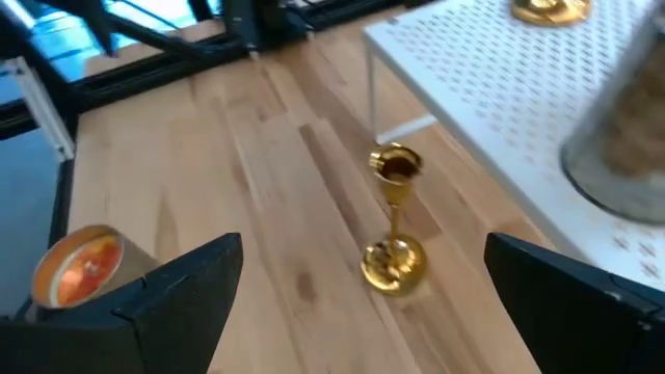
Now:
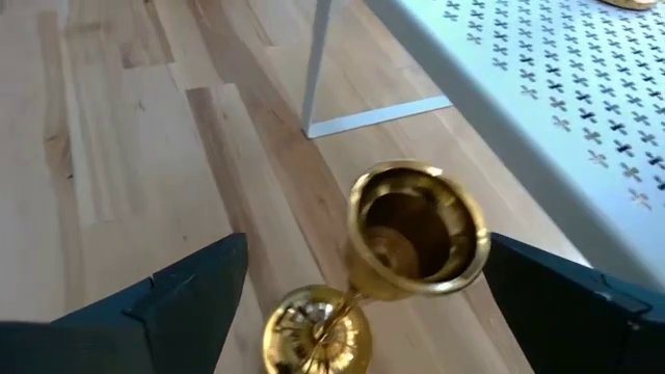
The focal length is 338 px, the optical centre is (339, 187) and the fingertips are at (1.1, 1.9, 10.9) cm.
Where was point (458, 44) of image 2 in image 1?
[431, 84]
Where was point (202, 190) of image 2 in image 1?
[316, 185]
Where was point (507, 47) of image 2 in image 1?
[460, 77]
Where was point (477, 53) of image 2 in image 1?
[441, 86]
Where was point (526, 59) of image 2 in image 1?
[470, 82]
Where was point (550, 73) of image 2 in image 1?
[483, 87]
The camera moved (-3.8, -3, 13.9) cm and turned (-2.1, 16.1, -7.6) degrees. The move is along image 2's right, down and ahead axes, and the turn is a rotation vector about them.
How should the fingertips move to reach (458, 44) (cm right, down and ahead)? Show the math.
Same point in image 1: (431, 84)
Lens distortion: small
Corrected for the turn = (431, 84) rotated by (2.1, -16.1, 7.6) degrees = (348, 81)
Disparity in x = 348 − 458 = -110 px
Pixels from centre = 348 − 339 = 9 px
Depth = (focal length × move right − pixels from centre × move ahead) / disparity = (338 × (-3.8) − 9 × 13.9) / (-110) = (-1284.4 − 125.1) / (-110) = -1409.5 / (-110) = 12.8 cm
Right of the camera = (x − centre x) × depth / focal length = (458 − 339) × 12.8 / 338 = 4.5 cm
Down from the camera = (y − centre y) × depth / focal length = (44 − 187) × 12.8 / 338 = -5.4 cm
Offset = (right, down, depth) − fingertips = (4.5, -5.4, 12.8) − (1.1, 1.9, 10.9) = (3.4, -7.3, 1.9) cm
Would the fingertips close on that exact spot? no
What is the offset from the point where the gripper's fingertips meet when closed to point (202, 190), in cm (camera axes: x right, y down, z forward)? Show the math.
Same point in image 1: (316, 185)
Lens distortion: small
Corrected for the turn = (316, 185) rotated by (2.1, -16.1, 7.6) degrees = (218, 162)
Disparity in y = 162 − 190 = -28 px
Pixels from centre = 162 − 187 = -25 px
Depth = (focal length × move down − pixels from centre × move ahead) / disparity = (338 × (-3) − (-25) × 13.9) / (-28) = (-1014 − (-347.5)) / (-28) = -666.5 / (-28) = 23.8 cm
Right of the camera = (x − centre x) × depth / focal length = (202 − 339) × 23.8 / 338 = -9.6 cm
Down from the camera = (y − centre y) × depth / focal length = (190 − 187) × 23.8 / 338 = 0.2 cm
Offset = (right, down, depth) − fingertips = (-9.6, 0.2, 23.8) − (1.1, 1.9, 10.9) = (-10.7, -1.7, 12.9) cm
Would the fingertips close on that exact spot? no
